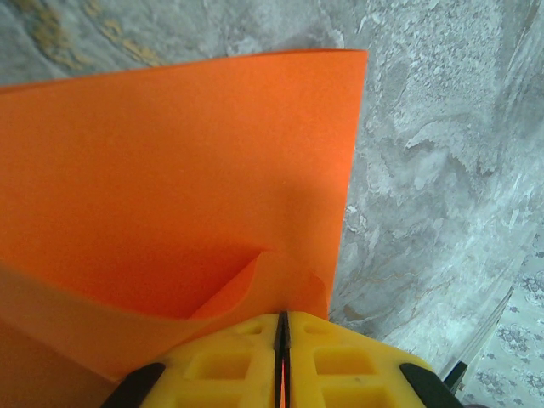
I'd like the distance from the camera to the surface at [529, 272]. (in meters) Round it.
The camera is 0.55 m from the surface at [529, 272].
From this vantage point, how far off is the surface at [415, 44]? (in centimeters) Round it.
The camera is 9 cm from the surface at [415, 44].
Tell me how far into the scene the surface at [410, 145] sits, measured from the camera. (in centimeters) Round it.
Maybe 11 cm.
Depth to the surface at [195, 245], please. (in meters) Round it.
0.07 m or so.
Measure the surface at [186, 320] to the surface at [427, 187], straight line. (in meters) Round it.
I get 0.11 m.
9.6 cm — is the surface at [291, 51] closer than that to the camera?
Yes.
